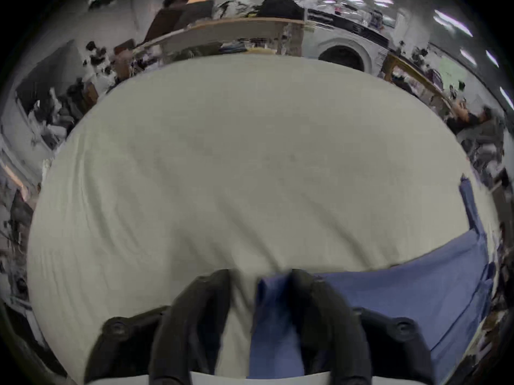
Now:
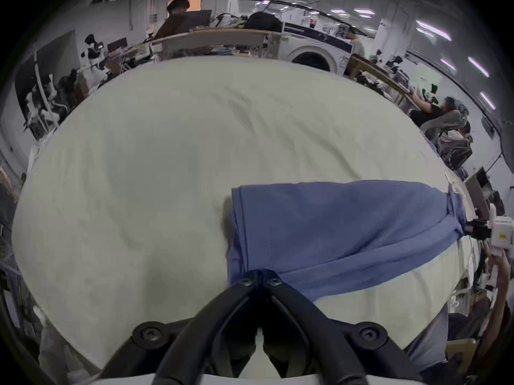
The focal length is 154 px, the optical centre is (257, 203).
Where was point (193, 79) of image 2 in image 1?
[161, 129]
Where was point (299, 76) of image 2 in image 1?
[341, 93]
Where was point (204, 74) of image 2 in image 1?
[183, 109]
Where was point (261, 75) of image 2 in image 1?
[282, 104]
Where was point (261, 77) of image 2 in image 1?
[283, 111]
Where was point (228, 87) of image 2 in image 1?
[213, 166]
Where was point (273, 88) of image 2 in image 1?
[309, 155]
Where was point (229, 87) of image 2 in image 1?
[215, 166]
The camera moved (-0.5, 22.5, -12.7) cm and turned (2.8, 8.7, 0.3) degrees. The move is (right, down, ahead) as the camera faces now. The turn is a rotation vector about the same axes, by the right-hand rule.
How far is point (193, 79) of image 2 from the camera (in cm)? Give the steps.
In image 1: (161, 129)
Lens distortion: too large to triangulate
Estimated depth ≈ 29.7 cm
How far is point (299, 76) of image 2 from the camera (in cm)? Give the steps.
In image 1: (341, 93)
Lens distortion: too large to triangulate
Estimated depth ≈ 42.0 cm
